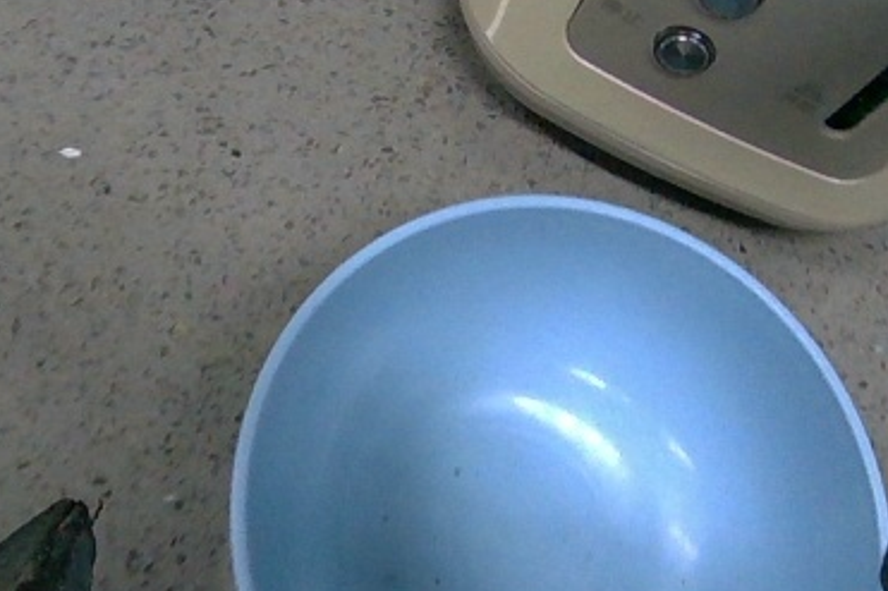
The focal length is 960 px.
the blue bowl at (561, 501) range from camera: 23.9 centimeters
the blue bowl side-to-side offset relative to the gripper: 3.2 centimeters right
